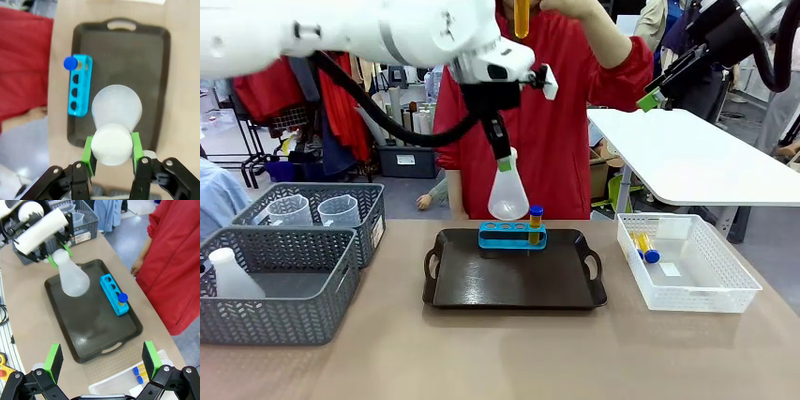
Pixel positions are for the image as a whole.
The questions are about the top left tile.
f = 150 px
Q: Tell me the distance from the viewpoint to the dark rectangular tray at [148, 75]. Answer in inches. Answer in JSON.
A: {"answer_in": 16.4}
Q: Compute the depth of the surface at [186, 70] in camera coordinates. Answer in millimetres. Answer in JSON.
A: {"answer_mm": 389}
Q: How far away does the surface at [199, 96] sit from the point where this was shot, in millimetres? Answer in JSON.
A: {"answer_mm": 387}
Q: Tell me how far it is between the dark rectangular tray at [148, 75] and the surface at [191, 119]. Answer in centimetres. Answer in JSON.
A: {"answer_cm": 19.0}
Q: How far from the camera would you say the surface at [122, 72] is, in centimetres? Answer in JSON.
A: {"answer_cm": 43.4}
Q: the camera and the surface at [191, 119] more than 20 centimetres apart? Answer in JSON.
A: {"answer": true}
